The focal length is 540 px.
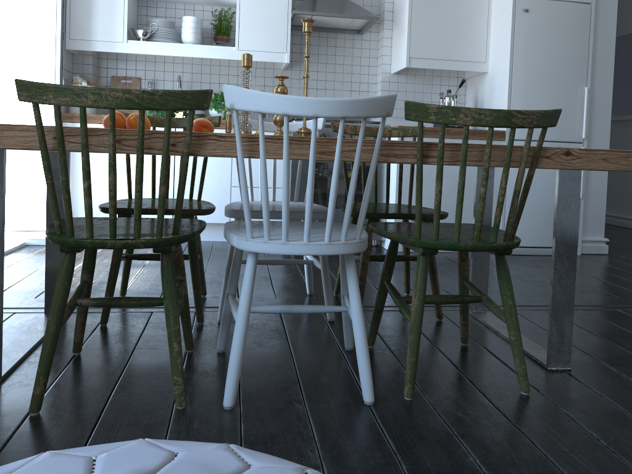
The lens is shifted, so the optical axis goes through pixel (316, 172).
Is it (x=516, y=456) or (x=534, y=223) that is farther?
(x=534, y=223)

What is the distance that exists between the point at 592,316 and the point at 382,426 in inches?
57.9

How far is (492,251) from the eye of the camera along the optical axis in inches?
59.9

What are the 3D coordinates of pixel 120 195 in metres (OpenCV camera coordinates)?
(-1.36, 0.17, 3.78)

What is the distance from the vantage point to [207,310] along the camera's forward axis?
2258 millimetres

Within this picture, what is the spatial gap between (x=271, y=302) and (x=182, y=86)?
7.97ft

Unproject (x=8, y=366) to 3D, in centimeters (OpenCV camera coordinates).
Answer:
(-90, 57, 160)

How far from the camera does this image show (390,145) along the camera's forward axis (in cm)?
150

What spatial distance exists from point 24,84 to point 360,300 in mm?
1015

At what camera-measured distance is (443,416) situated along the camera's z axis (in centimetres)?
142

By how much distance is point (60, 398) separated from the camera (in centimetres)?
144

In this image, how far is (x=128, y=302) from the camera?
1569mm

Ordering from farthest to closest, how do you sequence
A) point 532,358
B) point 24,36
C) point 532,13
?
point 24,36 → point 532,13 → point 532,358

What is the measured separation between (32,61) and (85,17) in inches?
386

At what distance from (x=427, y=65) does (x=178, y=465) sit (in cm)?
380

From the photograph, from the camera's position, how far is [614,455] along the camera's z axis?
4.16 feet

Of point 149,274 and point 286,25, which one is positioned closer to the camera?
point 149,274

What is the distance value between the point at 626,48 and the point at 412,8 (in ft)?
10.5

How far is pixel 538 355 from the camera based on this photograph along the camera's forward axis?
1859mm

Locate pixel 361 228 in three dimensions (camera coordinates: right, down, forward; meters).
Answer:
(0.12, 0.15, 1.48)

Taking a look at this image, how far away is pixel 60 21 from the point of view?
11.3 ft

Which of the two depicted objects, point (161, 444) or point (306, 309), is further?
point (306, 309)

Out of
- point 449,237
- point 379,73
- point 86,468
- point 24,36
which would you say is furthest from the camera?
point 24,36
